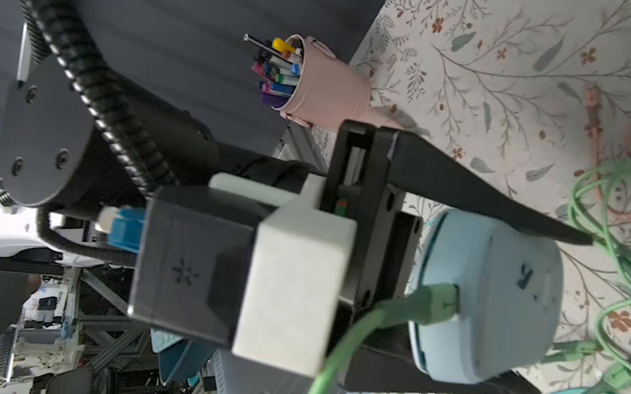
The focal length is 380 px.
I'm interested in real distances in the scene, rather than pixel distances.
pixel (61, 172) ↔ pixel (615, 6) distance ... 403 mm
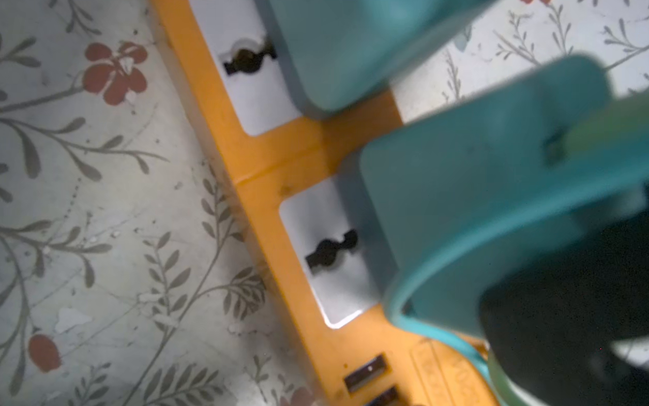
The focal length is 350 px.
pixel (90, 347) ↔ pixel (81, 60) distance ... 78 mm
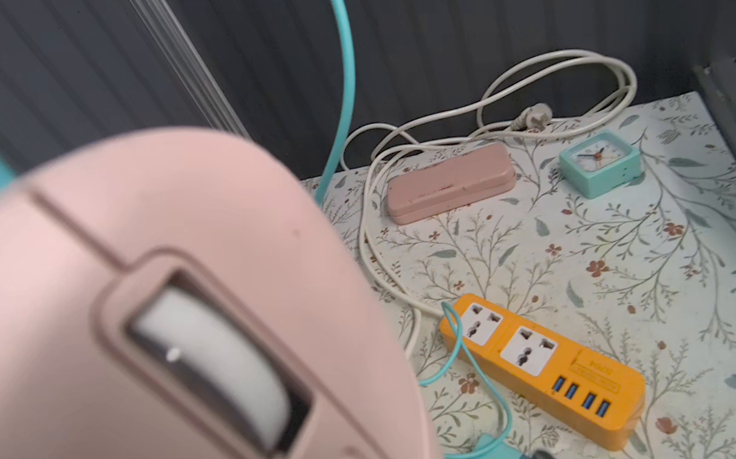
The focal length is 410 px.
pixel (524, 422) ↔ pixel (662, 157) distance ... 327 mm
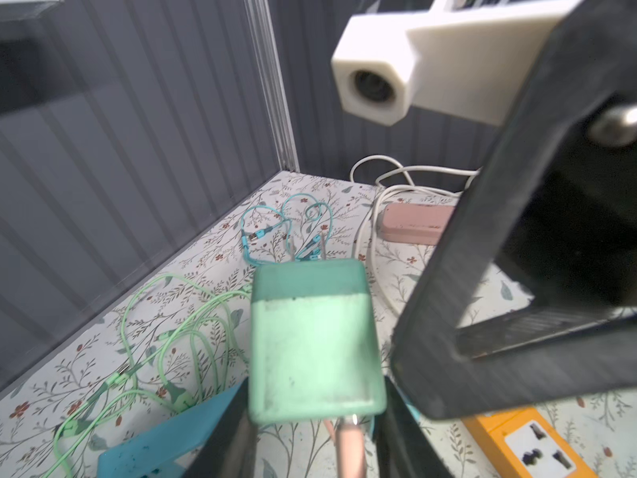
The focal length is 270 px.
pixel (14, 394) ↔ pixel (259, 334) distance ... 495 mm
